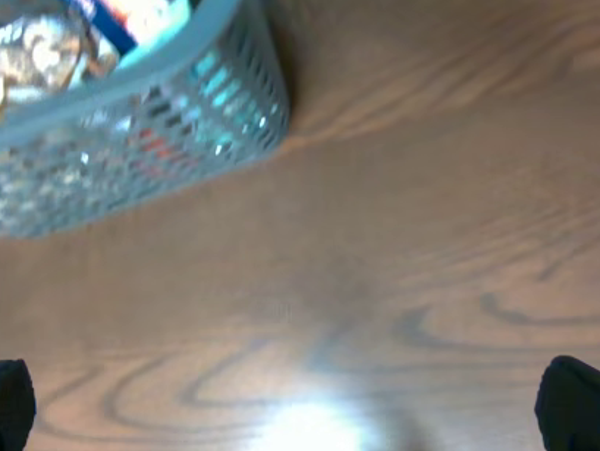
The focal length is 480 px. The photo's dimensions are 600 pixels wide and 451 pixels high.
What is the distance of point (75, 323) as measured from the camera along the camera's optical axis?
53.9 cm

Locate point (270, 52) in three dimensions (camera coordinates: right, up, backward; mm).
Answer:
(-24, 140, -385)

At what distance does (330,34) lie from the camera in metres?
0.52

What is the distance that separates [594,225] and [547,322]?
96mm

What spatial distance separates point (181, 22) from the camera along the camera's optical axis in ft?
1.38

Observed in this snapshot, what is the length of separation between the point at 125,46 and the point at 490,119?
0.35 metres

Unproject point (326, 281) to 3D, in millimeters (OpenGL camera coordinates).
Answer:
(26, -56, -478)

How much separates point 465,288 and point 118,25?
39.7 cm

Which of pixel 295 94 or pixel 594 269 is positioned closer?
pixel 594 269

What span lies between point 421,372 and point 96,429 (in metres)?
0.35

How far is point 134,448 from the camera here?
501 mm

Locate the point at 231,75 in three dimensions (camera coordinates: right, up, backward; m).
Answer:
(-0.044, 0.096, -0.305)

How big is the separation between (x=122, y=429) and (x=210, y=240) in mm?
226

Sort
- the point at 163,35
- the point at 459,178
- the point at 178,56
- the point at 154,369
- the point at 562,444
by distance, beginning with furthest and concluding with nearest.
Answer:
1. the point at 154,369
2. the point at 459,178
3. the point at 163,35
4. the point at 178,56
5. the point at 562,444

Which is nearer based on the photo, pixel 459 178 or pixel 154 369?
pixel 459 178

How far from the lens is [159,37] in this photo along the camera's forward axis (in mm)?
420

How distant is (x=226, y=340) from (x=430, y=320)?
0.674ft

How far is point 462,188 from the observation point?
45.9cm

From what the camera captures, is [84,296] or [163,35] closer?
[163,35]

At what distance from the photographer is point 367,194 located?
1.576ft

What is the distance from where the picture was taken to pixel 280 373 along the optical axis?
0.47 metres

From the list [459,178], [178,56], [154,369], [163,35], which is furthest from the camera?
[154,369]

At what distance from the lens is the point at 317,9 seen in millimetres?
524
